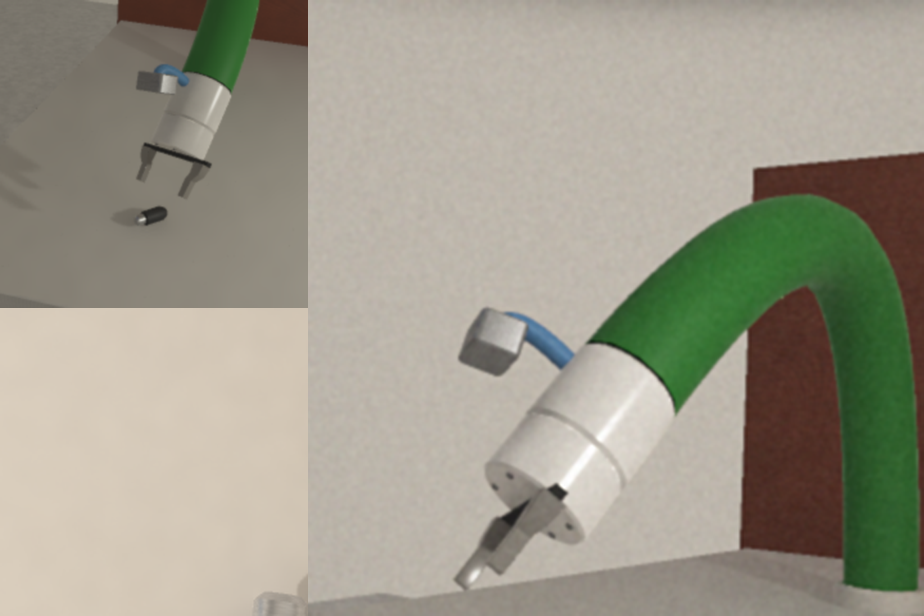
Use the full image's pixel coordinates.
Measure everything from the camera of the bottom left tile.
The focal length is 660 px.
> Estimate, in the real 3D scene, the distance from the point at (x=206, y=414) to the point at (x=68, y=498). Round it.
~5 centimeters
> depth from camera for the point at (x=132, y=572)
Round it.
~20 centimeters
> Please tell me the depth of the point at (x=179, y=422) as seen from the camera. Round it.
~21 centimeters
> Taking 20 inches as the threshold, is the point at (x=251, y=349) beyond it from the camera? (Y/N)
N
